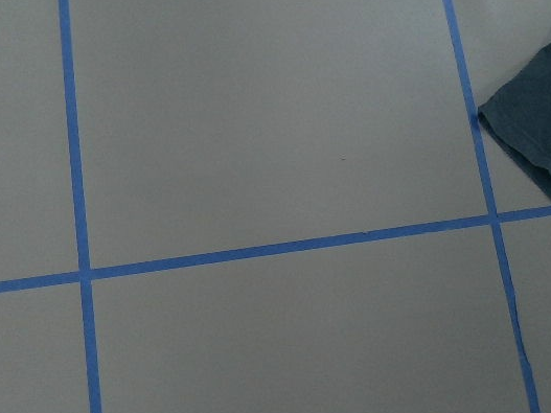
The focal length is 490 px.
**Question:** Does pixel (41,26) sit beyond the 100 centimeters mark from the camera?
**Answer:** No

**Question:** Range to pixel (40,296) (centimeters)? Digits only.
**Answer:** 44.4

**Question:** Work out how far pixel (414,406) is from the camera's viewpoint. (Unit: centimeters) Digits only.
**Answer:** 45.0

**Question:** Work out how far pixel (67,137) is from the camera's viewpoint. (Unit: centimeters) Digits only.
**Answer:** 47.2

